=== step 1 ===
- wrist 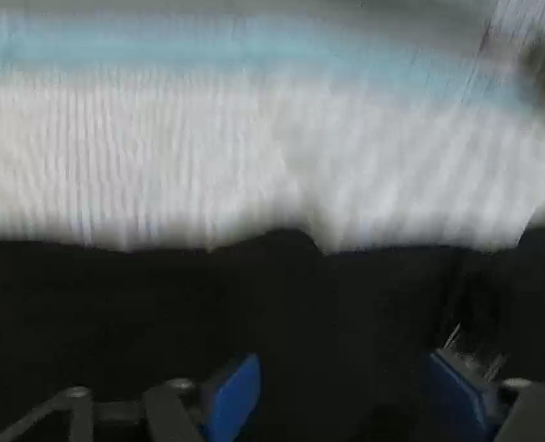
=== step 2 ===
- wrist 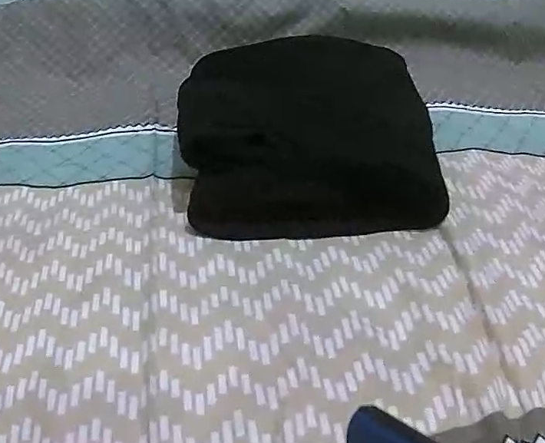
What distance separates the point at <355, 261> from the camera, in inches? 15.9 inches
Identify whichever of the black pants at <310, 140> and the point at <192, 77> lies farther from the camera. the point at <192, 77>
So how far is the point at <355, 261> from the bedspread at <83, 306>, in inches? 7.5 inches
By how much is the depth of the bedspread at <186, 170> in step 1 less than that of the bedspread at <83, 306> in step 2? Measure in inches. 2.2 inches
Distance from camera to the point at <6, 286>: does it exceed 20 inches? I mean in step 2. no
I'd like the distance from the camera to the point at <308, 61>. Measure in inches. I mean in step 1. 17.5 inches
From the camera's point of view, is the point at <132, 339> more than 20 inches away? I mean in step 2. no
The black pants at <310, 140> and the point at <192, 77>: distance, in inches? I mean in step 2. 5.7 inches
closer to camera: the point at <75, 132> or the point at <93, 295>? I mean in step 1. the point at <93, 295>
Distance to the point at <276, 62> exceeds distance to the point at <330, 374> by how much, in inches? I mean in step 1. 9.0 inches
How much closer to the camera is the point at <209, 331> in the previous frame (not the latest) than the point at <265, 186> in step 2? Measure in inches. 8.4 inches
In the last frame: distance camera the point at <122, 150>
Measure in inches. 20.2 inches
